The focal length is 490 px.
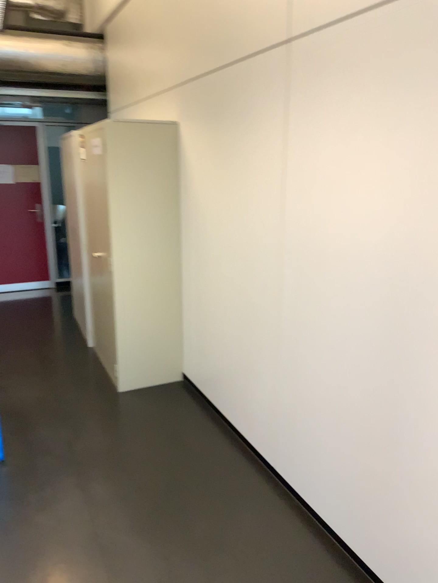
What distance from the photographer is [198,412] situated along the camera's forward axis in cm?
325

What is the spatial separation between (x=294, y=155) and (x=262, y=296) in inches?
28.5

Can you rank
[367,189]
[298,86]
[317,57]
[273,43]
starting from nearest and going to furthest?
[367,189], [317,57], [298,86], [273,43]

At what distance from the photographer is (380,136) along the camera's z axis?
63.0 inches

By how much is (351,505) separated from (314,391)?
18.5 inches

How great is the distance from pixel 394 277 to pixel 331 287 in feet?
1.18

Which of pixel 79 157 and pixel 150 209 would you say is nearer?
pixel 150 209

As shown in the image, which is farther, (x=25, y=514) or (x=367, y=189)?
(x=25, y=514)

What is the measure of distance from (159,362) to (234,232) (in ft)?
4.95

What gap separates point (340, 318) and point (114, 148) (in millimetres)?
2044

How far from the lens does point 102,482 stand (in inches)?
98.9

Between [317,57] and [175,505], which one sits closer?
[317,57]

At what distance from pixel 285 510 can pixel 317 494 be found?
230 mm

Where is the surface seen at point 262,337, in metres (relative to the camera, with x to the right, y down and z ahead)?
(0.23, 0.27, 2.48)

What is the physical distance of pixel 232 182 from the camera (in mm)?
2578

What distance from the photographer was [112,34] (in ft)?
14.8

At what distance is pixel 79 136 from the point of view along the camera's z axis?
360cm

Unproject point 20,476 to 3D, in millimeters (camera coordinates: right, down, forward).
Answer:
(-1040, 1006, 2562)

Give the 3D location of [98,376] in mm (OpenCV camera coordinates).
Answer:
(-930, 704, 3773)

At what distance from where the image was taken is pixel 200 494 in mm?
2441

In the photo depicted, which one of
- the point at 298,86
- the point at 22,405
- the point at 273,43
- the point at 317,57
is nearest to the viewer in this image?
the point at 317,57

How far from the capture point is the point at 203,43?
2725 millimetres

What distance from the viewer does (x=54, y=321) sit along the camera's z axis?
4.94 metres
